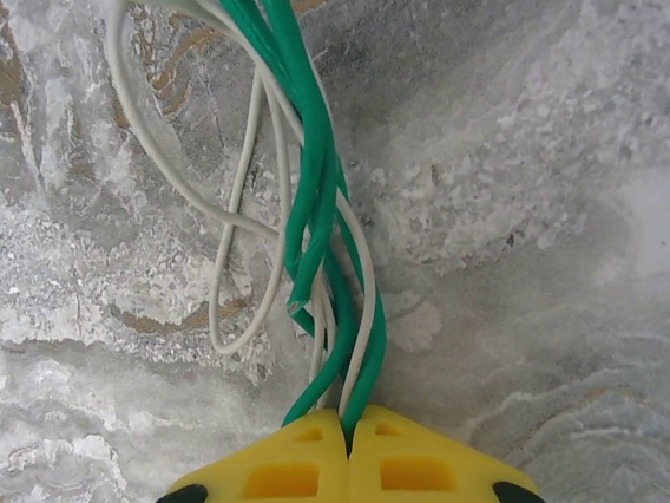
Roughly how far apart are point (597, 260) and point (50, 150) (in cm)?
12.3

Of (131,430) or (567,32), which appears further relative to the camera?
(131,430)

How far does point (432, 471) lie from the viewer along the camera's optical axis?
71mm

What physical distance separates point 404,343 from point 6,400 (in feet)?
0.38

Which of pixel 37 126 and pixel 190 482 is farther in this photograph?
pixel 37 126

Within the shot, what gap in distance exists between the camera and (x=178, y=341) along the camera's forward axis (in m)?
0.11

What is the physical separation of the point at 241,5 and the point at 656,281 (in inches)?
3.23

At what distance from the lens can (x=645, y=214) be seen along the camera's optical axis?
7.4 cm

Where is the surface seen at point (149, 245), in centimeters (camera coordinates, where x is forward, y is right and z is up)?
(10.7, -4.3, 0.1)

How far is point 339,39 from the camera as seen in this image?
8.7 cm

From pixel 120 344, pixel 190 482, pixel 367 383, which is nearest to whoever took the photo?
pixel 190 482

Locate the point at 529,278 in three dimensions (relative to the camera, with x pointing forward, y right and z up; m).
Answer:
(0.081, 0.035, -0.005)

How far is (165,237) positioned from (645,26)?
0.10 m

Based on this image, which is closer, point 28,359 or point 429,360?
point 429,360

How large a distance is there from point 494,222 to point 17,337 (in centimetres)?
12.6

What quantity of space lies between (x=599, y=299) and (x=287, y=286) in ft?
0.19

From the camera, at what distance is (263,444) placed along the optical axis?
0.08m

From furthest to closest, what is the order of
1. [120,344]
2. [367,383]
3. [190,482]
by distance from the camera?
[120,344] → [367,383] → [190,482]

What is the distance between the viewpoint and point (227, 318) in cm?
10.3

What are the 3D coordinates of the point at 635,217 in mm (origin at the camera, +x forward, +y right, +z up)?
(75, 50, 6)

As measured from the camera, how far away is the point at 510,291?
0.270 feet

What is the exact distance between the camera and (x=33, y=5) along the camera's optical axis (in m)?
0.11

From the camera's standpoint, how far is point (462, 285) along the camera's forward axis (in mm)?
85
